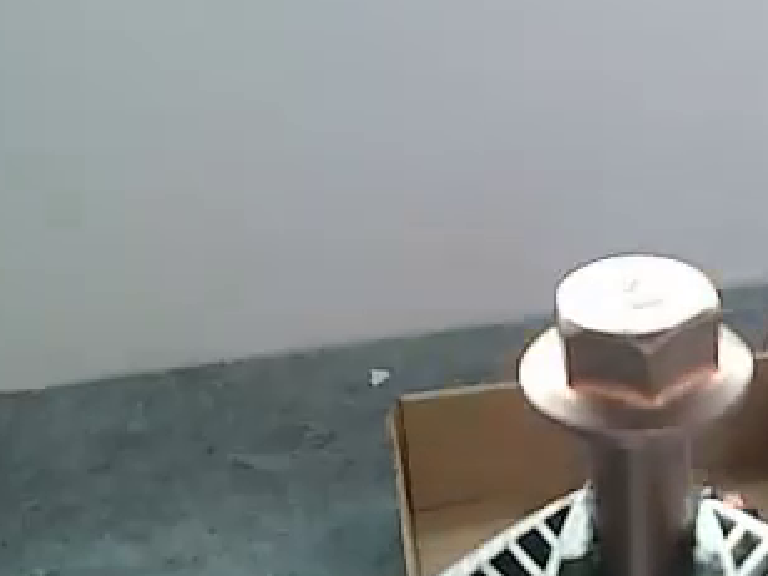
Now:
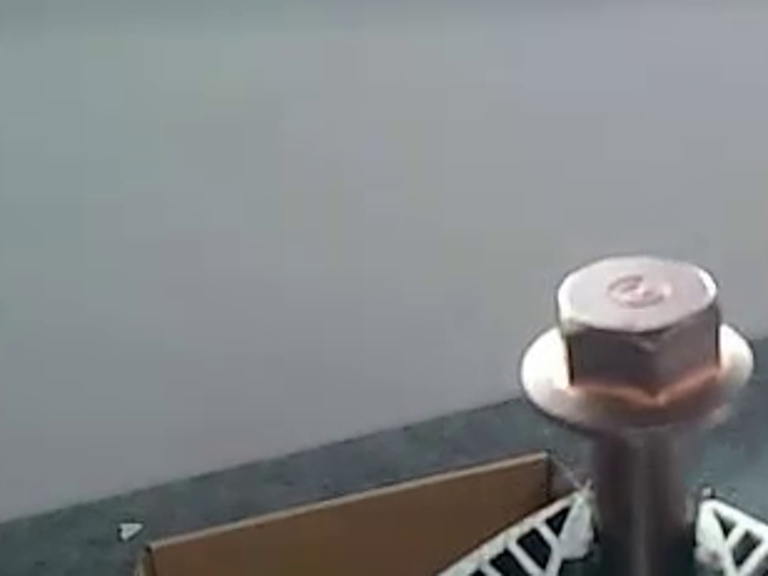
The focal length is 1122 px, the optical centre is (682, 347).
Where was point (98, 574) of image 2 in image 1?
[349, 418]
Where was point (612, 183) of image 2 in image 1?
out of view
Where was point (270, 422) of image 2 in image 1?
[513, 286]
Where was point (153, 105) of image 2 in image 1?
out of view
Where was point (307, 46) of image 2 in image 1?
out of view
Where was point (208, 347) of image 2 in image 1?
[462, 207]
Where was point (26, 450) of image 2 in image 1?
[292, 289]
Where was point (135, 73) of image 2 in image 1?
out of view
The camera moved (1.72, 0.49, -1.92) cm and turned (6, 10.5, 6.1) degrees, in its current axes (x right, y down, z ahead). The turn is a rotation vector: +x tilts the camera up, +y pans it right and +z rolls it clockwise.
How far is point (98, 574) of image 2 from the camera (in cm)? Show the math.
In image 1: (349, 418)
Lens distortion: small
With the camera's turn undone = (349, 418) rotated by (-6, -10.5, -6.1) degrees = (120, 597)
Disparity in y = 597 - 574 = 23 px
Pixels from centre = 597 - 347 = 250 px
Depth = (focal length * move down - pixels from centre * move ahead) / disparity = (1122 * 0.49 - 250 * (-1.92)) / 23 = (549.78 - (-480)) / 23 = 1029.78 / 23 = 44.8 cm
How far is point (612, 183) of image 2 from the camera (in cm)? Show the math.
In image 1: out of view, so can't triangulate
Depth by eye: about 58.1 cm
